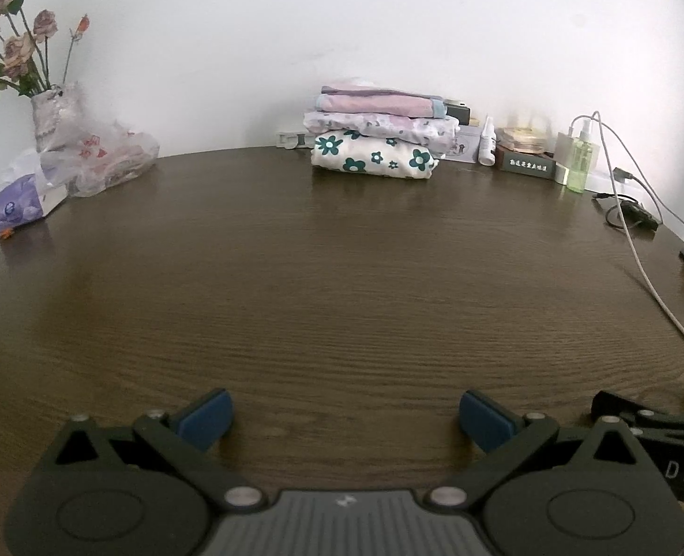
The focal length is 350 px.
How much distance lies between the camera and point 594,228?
0.357 metres

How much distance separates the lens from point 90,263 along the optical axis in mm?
284

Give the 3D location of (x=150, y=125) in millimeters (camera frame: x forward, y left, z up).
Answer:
(632, 417, 344)

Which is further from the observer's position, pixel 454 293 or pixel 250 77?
pixel 250 77

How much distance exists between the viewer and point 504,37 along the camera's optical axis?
48.3 cm

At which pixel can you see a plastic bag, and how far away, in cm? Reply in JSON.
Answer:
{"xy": [97, 159], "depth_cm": 50.7}

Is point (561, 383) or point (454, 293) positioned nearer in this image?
point (561, 383)

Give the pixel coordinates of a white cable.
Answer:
[643,274]

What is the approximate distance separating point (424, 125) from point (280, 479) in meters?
0.399

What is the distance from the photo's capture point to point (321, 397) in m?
0.165

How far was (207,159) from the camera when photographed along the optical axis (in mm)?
575

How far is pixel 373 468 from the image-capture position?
13.2cm

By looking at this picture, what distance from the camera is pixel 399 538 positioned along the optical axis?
1.70 inches

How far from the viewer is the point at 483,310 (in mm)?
220

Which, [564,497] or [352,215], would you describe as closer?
[564,497]

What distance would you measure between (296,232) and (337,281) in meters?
0.087

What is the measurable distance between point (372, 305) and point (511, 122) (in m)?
0.570

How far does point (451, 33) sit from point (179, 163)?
21.82 inches

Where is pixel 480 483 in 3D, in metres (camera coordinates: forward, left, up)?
(0.058, -0.029, -0.042)

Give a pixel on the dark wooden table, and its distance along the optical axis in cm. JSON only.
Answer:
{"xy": [327, 272], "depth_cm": 25.8}
